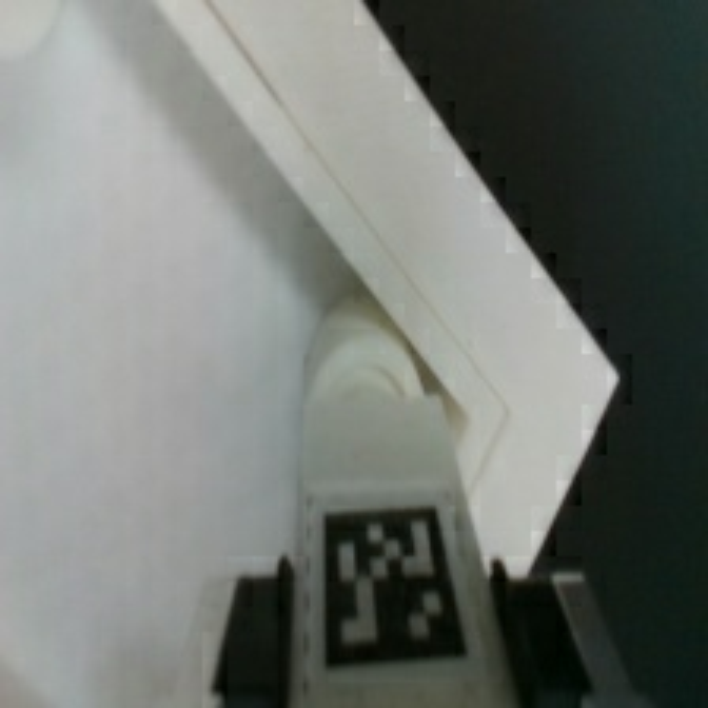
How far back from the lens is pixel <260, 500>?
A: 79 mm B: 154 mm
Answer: B
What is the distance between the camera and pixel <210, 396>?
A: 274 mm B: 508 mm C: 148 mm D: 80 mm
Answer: C
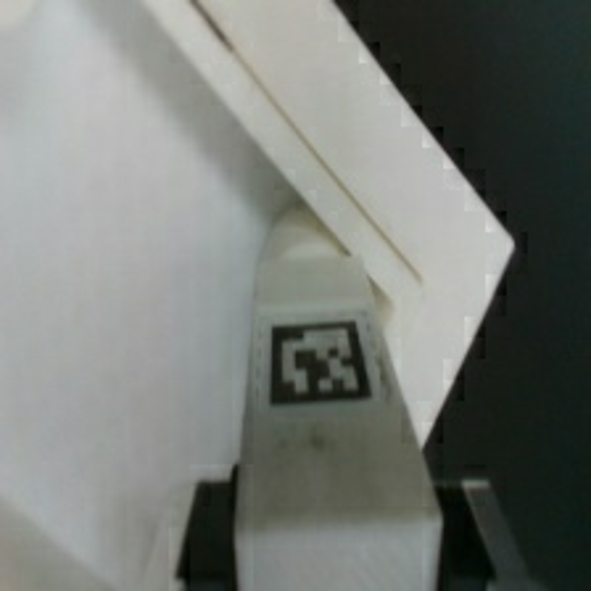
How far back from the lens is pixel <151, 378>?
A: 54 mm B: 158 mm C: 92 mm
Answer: B
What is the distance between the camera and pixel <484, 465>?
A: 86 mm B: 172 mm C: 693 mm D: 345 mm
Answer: B
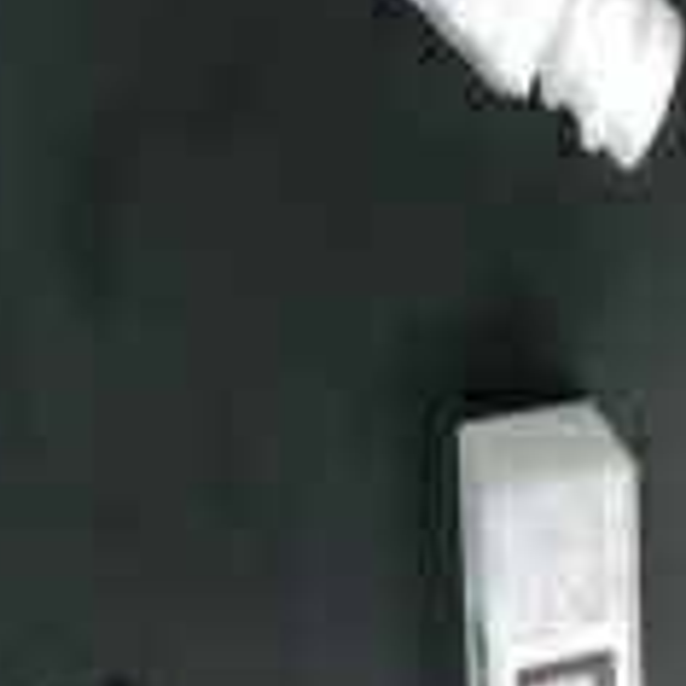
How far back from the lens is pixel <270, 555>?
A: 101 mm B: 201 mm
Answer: B
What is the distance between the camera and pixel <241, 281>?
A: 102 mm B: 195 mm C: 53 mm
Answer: B
